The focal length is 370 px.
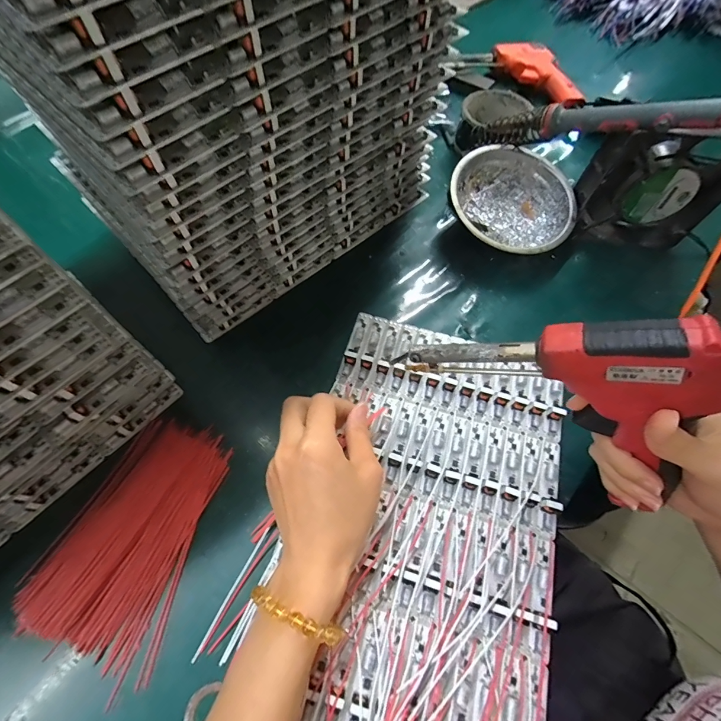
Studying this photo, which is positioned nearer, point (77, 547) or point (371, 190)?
point (77, 547)

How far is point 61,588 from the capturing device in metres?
0.255

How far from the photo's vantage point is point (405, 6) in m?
0.266

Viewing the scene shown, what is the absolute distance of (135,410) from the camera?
0.987ft

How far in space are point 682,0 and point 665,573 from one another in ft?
3.376

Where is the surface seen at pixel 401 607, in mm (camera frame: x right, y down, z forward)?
(28, 171, 255)

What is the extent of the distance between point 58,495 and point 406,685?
288mm

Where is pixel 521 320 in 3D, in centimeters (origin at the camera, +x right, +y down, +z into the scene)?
(16.0, -4.0, 36.5)

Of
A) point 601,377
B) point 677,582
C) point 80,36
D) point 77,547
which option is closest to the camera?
point 80,36

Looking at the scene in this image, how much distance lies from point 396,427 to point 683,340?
19.4cm

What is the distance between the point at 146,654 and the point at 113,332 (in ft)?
0.709

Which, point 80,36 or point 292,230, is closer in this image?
point 80,36

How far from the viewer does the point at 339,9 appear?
0.749 ft

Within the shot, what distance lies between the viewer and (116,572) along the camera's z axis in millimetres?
260

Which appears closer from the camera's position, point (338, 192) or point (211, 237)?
point (211, 237)

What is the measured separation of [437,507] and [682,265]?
375 mm

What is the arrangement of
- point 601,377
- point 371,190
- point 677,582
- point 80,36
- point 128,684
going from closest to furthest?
point 80,36, point 601,377, point 128,684, point 371,190, point 677,582

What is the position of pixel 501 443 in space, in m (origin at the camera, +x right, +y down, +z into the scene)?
(0.117, 0.069, 0.305)

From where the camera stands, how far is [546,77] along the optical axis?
1.763 ft

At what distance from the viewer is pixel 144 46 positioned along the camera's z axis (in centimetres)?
17.1

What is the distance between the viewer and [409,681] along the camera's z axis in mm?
236

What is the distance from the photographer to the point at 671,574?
44.3 centimetres

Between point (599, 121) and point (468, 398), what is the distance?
0.900 feet
